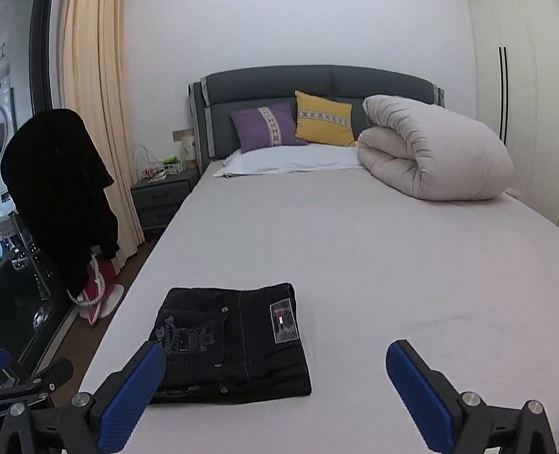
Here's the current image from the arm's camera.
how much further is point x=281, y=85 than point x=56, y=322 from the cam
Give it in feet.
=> 1.5
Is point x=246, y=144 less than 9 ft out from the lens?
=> yes
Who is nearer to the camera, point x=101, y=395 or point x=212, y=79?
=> point x=101, y=395
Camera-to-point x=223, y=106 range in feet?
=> 5.3
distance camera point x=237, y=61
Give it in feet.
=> 5.2
